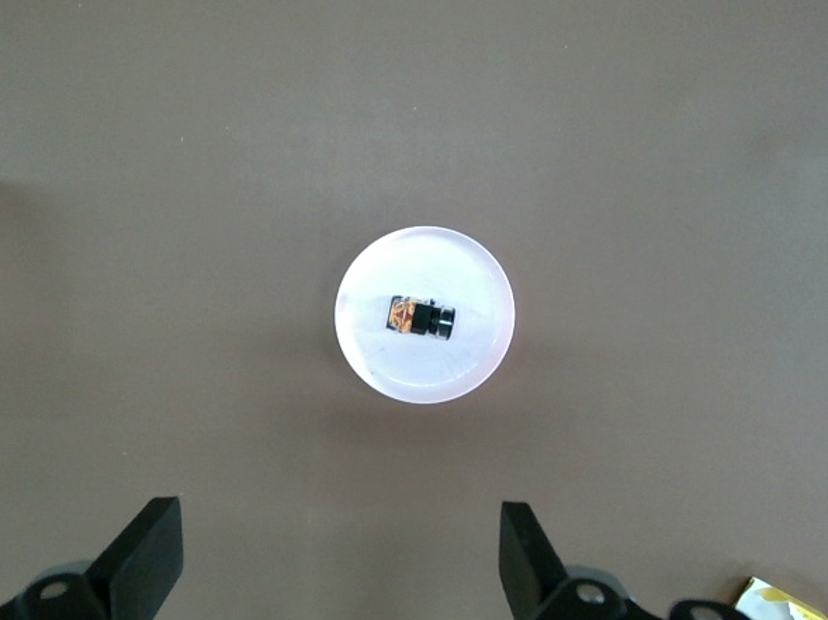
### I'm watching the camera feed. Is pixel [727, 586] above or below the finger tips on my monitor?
Below

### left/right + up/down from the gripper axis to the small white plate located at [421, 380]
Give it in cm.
5.7 centimeters right / 5.6 centimeters down

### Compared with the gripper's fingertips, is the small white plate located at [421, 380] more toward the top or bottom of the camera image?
Top

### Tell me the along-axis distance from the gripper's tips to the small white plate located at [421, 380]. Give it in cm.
Approx. 41.5 centimeters

